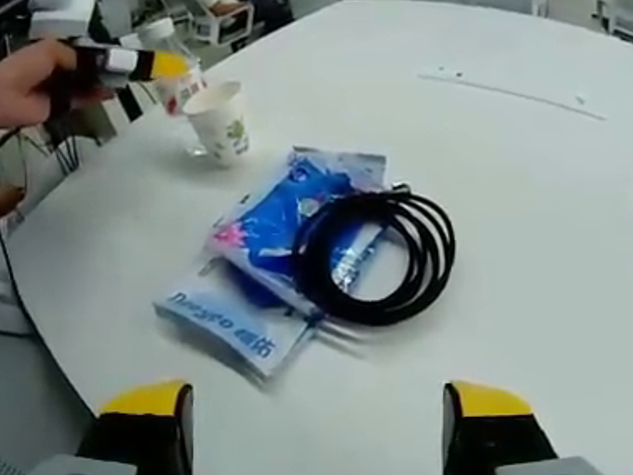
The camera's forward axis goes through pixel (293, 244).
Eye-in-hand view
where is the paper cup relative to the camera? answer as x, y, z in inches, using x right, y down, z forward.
(-3.7, -4.7, 13.0)
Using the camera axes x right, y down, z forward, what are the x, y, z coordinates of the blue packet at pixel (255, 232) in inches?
(-1.6, 0.1, 11.0)
